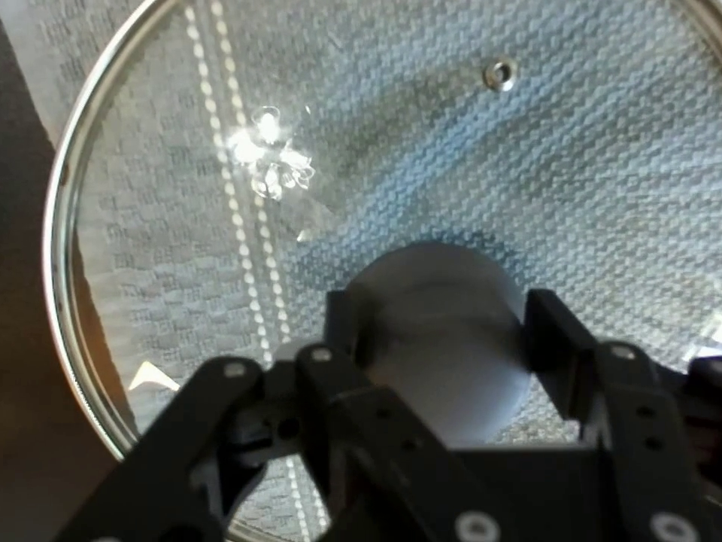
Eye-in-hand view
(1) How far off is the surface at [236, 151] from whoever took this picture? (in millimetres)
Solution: Looks like 180 mm.
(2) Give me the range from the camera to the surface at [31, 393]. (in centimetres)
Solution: Maybe 21.4 cm.
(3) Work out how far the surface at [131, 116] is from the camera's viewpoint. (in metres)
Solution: Around 0.174 m.
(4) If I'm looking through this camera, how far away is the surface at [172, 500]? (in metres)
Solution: Around 0.082 m.
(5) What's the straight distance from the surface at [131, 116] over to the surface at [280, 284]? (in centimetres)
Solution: Roughly 7.3 cm.
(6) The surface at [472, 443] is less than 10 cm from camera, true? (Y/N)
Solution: N.
